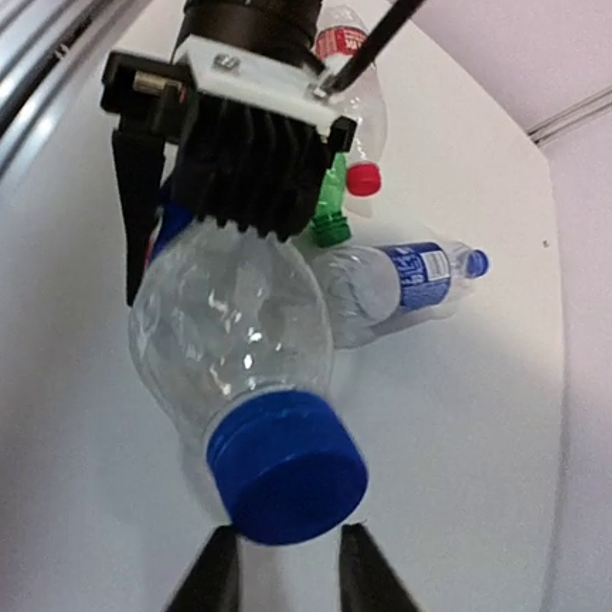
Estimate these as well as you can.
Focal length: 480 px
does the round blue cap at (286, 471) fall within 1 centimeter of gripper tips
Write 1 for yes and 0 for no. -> 0
